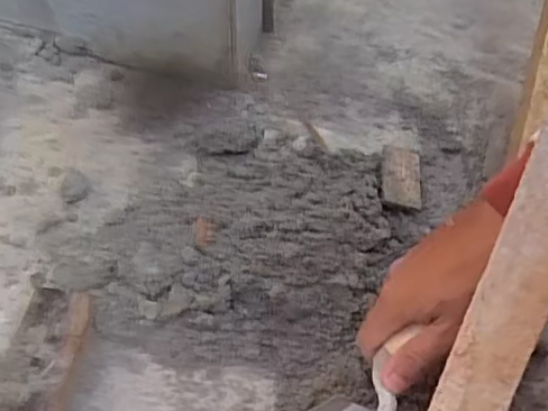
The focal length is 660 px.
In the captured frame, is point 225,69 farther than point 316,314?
Yes

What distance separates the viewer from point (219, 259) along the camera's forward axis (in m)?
0.549

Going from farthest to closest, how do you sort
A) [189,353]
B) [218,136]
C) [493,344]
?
[218,136] > [189,353] > [493,344]

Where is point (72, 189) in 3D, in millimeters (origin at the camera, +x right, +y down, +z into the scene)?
(-189, -15, 622)

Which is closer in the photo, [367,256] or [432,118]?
[367,256]

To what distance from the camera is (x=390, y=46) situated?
731 millimetres

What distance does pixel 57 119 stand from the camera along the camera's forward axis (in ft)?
2.204

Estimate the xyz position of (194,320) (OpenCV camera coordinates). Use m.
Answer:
(-0.065, 0.094, 0.544)

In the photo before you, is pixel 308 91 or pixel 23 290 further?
pixel 308 91

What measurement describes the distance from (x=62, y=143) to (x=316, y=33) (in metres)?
0.298

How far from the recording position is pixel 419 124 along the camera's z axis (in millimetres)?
672

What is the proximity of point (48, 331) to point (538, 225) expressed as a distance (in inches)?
14.95

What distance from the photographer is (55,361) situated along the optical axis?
513 mm

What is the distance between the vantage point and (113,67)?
70.0 cm

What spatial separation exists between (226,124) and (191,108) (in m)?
0.045

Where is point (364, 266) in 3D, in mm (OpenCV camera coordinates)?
(76, 52, 560)

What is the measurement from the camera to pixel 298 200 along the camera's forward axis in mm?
573

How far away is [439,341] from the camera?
43.5 cm

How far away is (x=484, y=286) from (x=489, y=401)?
2.27 inches

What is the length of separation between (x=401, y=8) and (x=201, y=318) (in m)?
0.437

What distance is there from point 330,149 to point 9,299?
317 mm

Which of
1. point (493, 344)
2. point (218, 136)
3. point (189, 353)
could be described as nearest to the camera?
point (493, 344)

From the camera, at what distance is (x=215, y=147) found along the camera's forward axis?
63.9 centimetres
